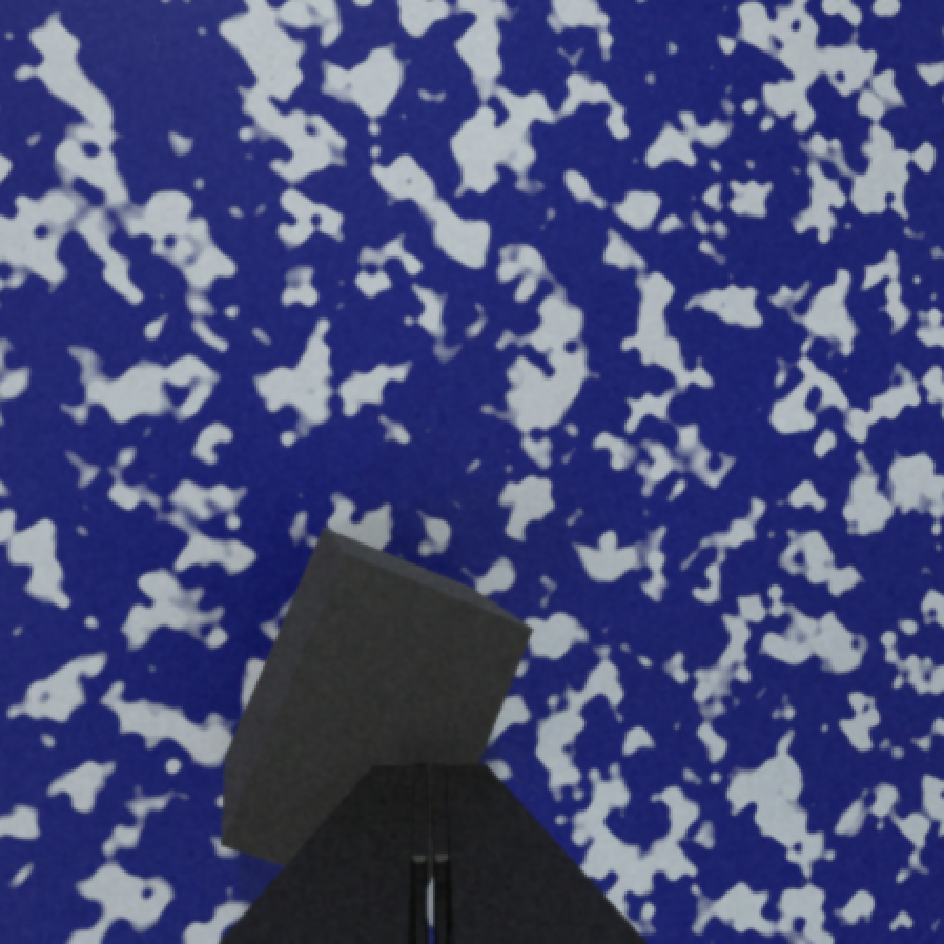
Checking alignment with pixel (x=671, y=152): does the arm go left or right?
A: left
B: right
B
Left or right of the gripper: pixel (x=7, y=146)?
A: left
B: right
A
Calculate the end-effector-frame translation, excluding approach, that aligns the gripper with the block. Answer in centimetres.
Left: 0.9 centimeters, then up: 1.4 centimeters.
How much further along its pointing direction must the tool tip go to reach the level of pixel (x=24, y=15)?
A: 22.0 centimeters
B: 10.3 centimeters
C: 4.8 centimeters
D: 2.2 centimeters
C
Q: in the gripper's frame, how should the end effector translate to align with pixel (x=24, y=15)?
A: right: 6.6 centimeters, then up: 11.2 centimeters
B: right: 6.6 centimeters, then down: 11.2 centimeters
C: left: 6.6 centimeters, then down: 11.2 centimeters
D: left: 6.6 centimeters, then up: 11.2 centimeters
D
Pixel (x=671, y=152) — how far ahead of the fingertips along the approach axis?
A: 3.1 centimeters
B: 4.6 centimeters
C: 2.1 centimeters
D: 6.8 centimeters
D
